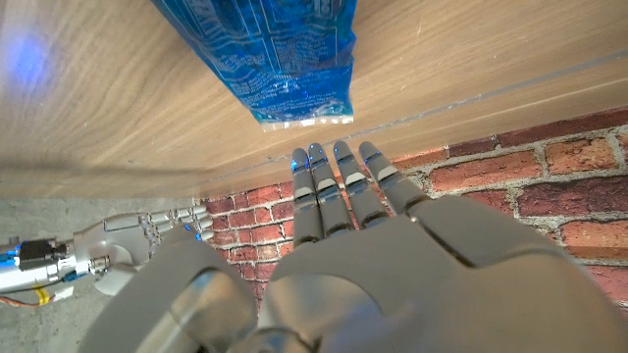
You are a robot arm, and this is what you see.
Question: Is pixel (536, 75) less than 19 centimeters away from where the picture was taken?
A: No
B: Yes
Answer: A

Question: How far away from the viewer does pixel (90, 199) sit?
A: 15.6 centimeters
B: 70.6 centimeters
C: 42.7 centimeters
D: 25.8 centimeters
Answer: B

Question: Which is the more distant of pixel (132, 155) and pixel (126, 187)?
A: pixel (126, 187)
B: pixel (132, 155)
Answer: A

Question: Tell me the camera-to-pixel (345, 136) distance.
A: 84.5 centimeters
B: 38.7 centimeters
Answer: B

